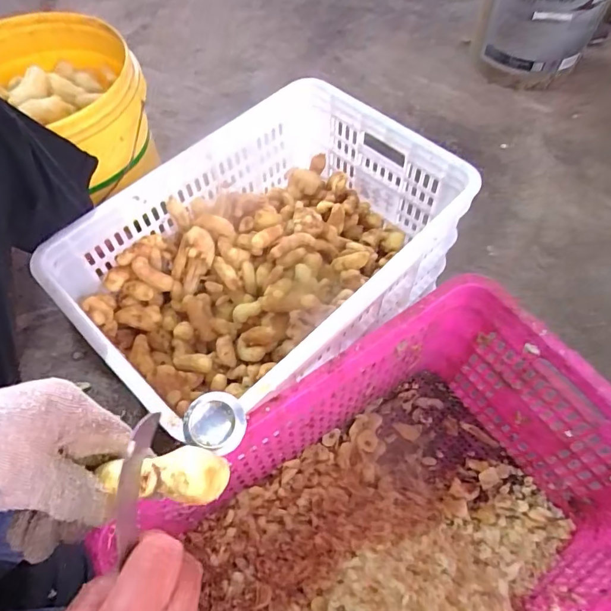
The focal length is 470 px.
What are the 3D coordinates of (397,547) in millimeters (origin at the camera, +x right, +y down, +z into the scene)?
(118, 311, 598)

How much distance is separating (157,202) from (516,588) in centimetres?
70.3

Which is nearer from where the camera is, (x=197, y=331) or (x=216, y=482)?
(x=216, y=482)

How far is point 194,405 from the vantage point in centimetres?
47.3

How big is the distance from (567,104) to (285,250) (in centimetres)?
88.2

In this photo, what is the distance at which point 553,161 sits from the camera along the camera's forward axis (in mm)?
1029

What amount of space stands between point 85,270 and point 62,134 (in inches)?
7.07

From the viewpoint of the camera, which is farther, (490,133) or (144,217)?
(490,133)

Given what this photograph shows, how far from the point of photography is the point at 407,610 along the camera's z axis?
50.7 cm

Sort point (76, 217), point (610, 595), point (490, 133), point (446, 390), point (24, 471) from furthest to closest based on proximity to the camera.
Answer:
point (490, 133)
point (446, 390)
point (76, 217)
point (610, 595)
point (24, 471)

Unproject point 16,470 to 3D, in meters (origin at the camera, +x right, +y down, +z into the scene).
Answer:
(-0.167, 0.096, 0.270)

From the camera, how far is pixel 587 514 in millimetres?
604

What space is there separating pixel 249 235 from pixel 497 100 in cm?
80.6

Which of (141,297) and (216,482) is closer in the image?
(216,482)

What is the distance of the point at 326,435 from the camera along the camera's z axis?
0.710 meters

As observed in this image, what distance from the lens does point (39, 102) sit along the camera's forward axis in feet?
2.244

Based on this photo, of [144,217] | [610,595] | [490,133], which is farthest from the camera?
[490,133]

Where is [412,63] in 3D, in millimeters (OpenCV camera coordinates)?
(272, -617, 1189)

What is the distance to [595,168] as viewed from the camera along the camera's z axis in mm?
1024

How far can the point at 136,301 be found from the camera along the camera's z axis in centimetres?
69.2

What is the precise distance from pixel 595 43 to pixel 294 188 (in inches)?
42.22

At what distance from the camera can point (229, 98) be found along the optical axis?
114.5cm

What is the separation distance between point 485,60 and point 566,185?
1.338ft
